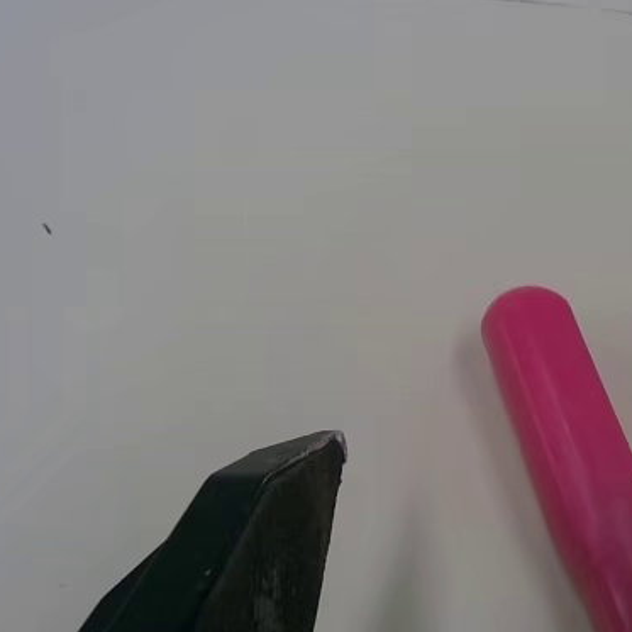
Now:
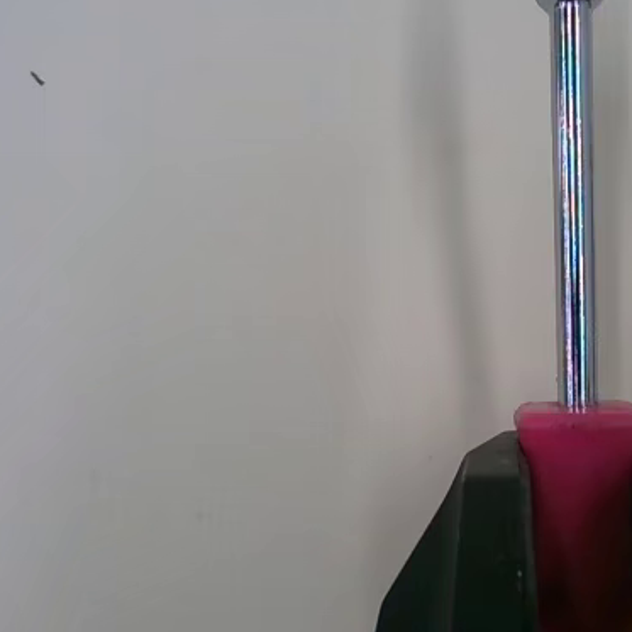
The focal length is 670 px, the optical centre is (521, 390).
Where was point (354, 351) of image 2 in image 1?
hidden
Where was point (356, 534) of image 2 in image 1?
out of view
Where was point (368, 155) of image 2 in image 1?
[301, 319]
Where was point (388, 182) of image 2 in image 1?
[313, 341]
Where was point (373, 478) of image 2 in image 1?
hidden
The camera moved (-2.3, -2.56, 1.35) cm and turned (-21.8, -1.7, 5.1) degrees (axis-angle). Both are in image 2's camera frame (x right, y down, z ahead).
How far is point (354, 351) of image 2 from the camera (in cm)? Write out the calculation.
Match in image 1: hidden, so can't triangulate
Depth ≈ 13.4 cm
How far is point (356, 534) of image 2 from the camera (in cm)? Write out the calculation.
Match in image 1: out of view, so can't triangulate
Depth ≈ 12.8 cm
